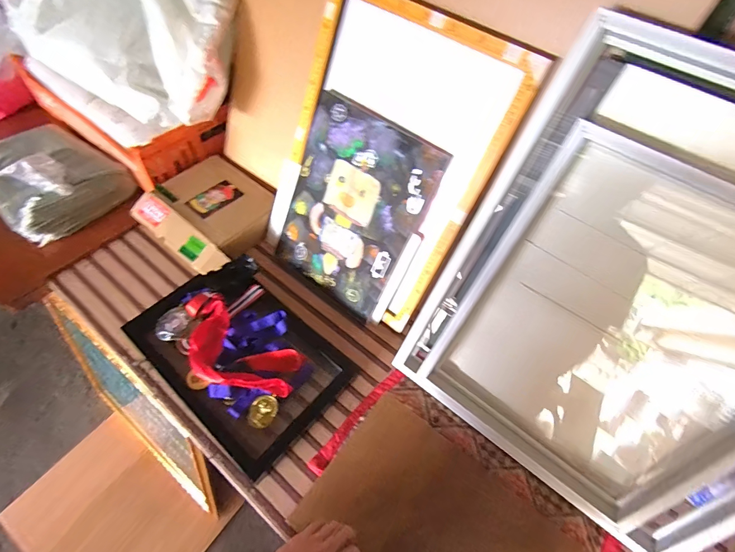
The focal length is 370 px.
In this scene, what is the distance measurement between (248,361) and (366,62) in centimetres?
62.1

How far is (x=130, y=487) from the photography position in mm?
1253

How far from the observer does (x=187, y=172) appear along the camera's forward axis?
0.985m

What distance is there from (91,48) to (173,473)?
1.275 metres

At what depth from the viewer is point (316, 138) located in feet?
2.545

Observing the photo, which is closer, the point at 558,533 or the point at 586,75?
the point at 586,75

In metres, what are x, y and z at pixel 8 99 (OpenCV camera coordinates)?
(-1.095, -0.537, 1.128)

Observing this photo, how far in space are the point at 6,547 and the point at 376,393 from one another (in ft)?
4.594

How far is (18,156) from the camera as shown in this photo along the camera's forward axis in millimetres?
996

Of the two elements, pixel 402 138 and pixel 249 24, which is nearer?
pixel 402 138

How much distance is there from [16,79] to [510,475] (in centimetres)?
165.7

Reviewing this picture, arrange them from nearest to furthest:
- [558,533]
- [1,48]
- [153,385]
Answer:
[558,533]
[153,385]
[1,48]

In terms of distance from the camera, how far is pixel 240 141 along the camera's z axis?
3.344 feet

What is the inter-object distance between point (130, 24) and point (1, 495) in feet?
5.321

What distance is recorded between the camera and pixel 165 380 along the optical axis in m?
0.734

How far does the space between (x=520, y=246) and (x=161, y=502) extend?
1.395 m

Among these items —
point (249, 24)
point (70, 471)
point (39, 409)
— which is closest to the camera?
point (249, 24)

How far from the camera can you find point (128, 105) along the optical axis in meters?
0.856

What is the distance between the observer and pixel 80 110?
39.48 inches

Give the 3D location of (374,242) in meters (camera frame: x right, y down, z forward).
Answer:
(0.014, -0.069, 0.764)

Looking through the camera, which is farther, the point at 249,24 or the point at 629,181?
the point at 629,181

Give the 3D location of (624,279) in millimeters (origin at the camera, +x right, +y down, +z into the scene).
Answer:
(783, 9, 1127)

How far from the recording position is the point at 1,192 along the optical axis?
925 mm
